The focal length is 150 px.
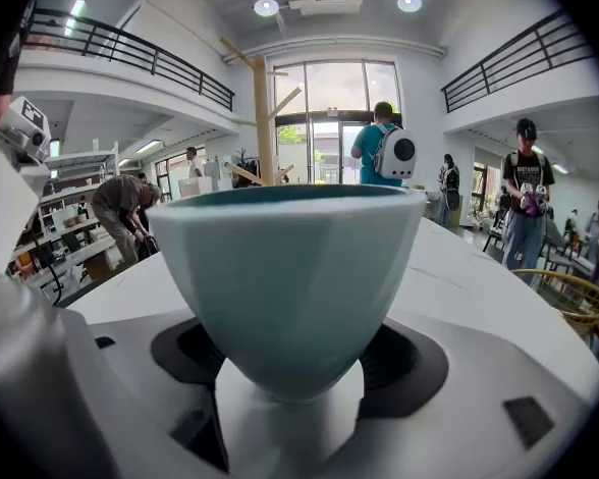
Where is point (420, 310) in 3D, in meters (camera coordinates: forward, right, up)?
(0.133, 0.127, -0.075)

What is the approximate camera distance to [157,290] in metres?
0.173

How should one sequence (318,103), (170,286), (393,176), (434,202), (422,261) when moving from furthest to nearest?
(318,103), (434,202), (393,176), (422,261), (170,286)

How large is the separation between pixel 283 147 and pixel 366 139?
119.54 inches

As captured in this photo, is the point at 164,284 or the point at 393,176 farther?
the point at 393,176

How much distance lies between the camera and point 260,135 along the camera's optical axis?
0.663 feet

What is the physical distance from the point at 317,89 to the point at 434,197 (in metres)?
3.763

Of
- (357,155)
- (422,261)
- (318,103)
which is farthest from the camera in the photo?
(318,103)

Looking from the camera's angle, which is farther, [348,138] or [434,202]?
[348,138]

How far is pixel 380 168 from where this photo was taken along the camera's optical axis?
47.38 inches

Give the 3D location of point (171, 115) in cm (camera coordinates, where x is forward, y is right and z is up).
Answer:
(185.6, -240.2, 231.7)

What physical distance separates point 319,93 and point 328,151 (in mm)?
1582

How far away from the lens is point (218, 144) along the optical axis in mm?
3694

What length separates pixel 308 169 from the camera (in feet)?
12.372

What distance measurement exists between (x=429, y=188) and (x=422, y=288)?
4200mm

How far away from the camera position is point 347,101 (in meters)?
2.957

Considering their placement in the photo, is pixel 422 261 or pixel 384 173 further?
pixel 384 173

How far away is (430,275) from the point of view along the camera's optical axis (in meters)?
0.182

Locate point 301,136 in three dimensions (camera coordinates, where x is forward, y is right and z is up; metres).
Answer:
(3.501, 0.057, 2.656)

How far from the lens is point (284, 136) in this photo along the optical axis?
355.6cm

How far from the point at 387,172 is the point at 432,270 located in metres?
1.296

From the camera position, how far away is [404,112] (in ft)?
8.455

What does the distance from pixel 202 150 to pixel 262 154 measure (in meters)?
5.308
